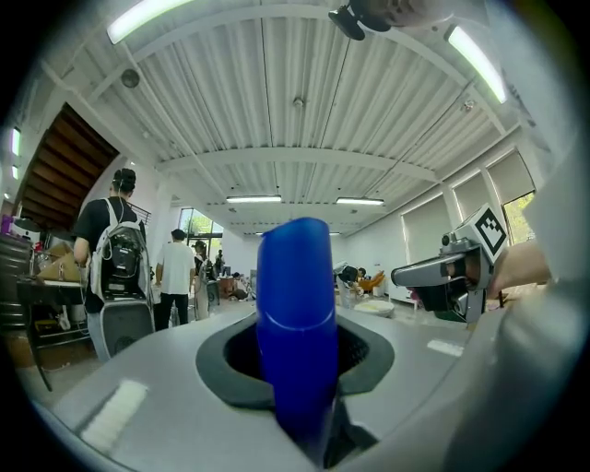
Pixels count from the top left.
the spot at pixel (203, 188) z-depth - 2.77 m
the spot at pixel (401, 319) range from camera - 2.14 m
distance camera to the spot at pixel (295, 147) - 1.88 m
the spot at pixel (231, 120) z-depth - 1.35 m
